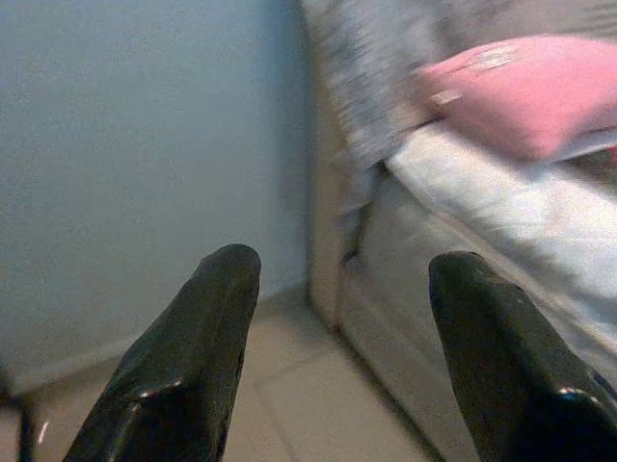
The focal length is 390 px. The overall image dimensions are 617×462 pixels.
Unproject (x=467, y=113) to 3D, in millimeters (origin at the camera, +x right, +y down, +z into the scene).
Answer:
(246, -191, 622)

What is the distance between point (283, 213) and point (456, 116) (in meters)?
0.445

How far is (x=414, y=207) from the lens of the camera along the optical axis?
26.20 inches

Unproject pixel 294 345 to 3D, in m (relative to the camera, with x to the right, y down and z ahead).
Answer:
(-0.045, 0.286, 1.001)

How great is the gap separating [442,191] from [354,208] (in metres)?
0.208

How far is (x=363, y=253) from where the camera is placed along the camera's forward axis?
831 mm

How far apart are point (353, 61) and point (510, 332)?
2.013 feet

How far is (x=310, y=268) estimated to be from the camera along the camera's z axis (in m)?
1.035

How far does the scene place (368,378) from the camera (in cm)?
92.4

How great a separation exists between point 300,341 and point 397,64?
685mm

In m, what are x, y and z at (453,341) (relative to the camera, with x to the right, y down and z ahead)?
(0.032, 0.025, 0.089)

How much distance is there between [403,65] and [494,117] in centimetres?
21.6

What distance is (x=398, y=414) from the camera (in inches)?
33.98

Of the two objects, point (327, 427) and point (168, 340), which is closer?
point (168, 340)

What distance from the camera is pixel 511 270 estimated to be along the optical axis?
0.525 m

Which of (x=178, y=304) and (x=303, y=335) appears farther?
(x=303, y=335)

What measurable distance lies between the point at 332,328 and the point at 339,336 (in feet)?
0.093

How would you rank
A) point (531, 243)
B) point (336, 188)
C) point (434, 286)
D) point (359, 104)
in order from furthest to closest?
point (336, 188) → point (359, 104) → point (531, 243) → point (434, 286)

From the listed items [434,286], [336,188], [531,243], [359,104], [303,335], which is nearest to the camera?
[434,286]

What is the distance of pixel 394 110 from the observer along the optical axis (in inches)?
27.80

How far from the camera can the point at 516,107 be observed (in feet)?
1.850

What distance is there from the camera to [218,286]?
3.10 inches

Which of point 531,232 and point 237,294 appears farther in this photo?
point 531,232
